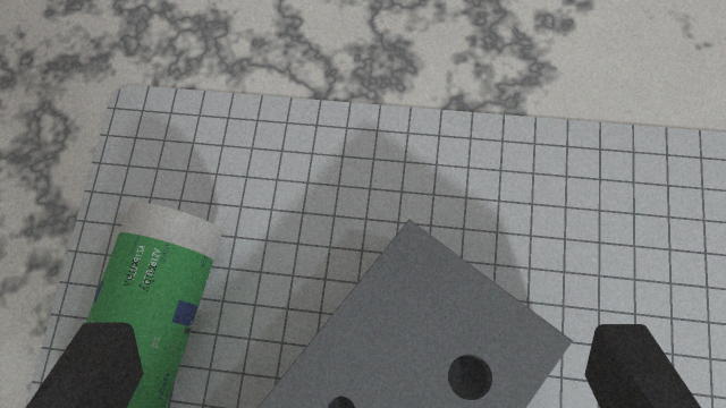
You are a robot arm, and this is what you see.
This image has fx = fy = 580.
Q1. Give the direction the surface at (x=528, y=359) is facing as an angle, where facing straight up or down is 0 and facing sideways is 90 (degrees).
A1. 0 deg

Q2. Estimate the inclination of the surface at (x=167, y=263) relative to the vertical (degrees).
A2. 59 deg

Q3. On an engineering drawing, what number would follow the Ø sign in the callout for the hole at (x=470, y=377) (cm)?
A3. 2 centimeters

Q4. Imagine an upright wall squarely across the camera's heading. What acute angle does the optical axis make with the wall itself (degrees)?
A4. 17 deg

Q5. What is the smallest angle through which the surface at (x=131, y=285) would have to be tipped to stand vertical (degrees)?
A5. 89 deg

